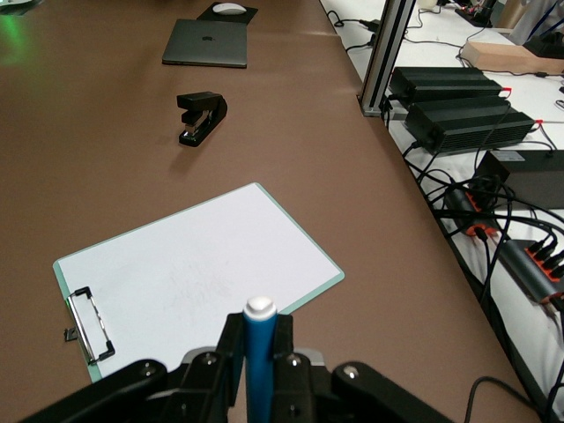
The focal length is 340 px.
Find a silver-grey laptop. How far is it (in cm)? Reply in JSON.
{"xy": [203, 43], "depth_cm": 92.8}
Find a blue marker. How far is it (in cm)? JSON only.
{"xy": [259, 313], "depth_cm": 14.6}
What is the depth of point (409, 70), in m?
0.840
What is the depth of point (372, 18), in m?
1.300
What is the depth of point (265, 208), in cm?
53.2
